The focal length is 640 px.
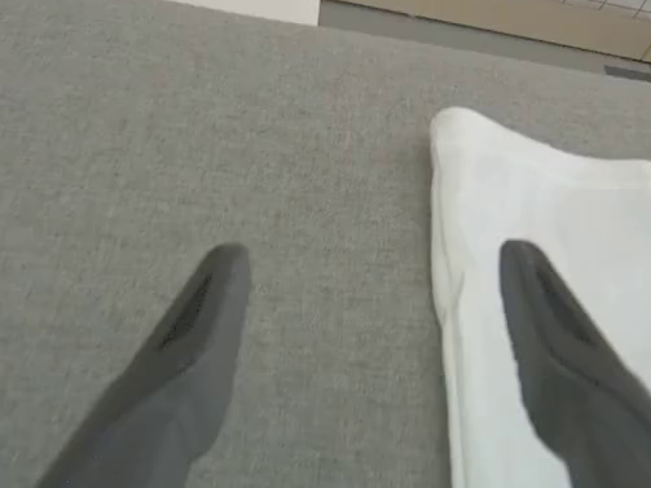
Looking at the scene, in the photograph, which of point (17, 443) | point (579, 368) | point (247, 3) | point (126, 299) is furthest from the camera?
point (247, 3)

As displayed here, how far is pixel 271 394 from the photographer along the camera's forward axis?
16.9 cm

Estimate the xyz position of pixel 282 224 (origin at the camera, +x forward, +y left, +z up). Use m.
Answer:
(0.197, 0.013, 0.006)

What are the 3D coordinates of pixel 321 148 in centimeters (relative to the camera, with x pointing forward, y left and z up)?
(21.6, 0.2, 3.3)

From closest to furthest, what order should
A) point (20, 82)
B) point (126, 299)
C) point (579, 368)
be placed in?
point (579, 368) → point (126, 299) → point (20, 82)

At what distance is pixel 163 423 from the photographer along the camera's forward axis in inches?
3.09

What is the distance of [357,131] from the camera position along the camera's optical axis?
0.223 metres

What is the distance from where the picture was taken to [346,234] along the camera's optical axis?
19.9cm

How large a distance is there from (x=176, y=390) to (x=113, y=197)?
0.400 ft

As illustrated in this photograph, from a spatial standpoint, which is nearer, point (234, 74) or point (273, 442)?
point (273, 442)

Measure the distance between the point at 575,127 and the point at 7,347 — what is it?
20.7 cm

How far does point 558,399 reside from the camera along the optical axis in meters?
0.085

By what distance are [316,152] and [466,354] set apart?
8.3 cm

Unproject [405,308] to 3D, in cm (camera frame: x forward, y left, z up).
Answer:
(18.9, -2.3, -1.9)

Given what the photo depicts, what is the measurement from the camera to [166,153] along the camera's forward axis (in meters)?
0.204

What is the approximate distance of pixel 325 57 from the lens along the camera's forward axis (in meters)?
0.245

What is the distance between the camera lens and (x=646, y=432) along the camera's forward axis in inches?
2.81

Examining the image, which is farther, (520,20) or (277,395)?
(520,20)

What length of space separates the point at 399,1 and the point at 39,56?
24.70 inches

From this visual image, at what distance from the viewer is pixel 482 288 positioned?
0.625 feet

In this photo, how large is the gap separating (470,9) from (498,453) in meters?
0.709

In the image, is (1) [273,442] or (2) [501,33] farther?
(2) [501,33]

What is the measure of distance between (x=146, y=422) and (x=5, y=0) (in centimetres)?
21.7
